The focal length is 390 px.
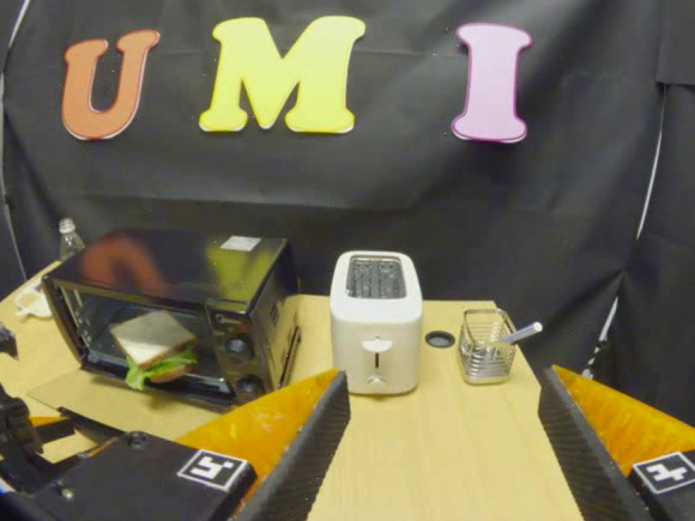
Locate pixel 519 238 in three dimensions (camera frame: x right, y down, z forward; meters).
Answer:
(0.388, -0.052, 0.812)

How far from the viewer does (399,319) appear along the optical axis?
493 mm

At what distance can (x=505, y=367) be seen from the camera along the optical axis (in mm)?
539

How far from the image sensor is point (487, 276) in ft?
2.808

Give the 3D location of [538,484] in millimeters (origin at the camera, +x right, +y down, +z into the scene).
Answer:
(206, 318, 350)

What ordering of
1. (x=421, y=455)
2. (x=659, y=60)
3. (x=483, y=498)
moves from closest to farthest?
(x=483, y=498) < (x=421, y=455) < (x=659, y=60)

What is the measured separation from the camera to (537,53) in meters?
0.634

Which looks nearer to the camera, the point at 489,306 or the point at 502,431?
the point at 502,431

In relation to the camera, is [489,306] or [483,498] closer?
[483,498]

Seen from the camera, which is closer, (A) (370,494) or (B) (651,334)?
(A) (370,494)

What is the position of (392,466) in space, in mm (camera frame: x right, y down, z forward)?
(39, 290, 412)

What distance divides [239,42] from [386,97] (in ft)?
1.232

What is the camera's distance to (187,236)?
2.035 ft

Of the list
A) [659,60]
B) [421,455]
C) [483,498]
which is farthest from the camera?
[659,60]

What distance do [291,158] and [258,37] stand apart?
1.077ft

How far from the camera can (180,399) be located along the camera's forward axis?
0.504 metres

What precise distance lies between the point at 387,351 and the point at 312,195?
451 mm

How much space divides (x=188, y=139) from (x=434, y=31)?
1.969ft

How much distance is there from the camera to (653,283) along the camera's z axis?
697mm

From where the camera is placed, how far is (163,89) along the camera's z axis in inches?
28.79

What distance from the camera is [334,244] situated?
85.9 cm

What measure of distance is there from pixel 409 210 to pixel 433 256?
0.134 m

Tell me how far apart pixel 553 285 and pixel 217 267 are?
0.761 meters
